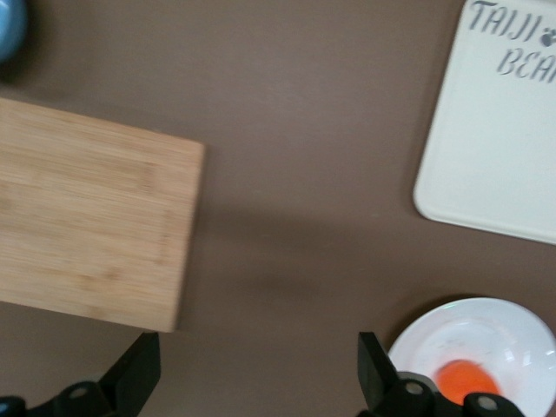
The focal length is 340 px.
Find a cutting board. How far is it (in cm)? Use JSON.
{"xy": [99, 195], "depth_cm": 38.5}
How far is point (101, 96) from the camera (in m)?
0.379
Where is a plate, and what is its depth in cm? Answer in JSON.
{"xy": [495, 334], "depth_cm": 43.3}
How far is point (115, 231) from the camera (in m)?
0.393
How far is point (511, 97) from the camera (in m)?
0.387
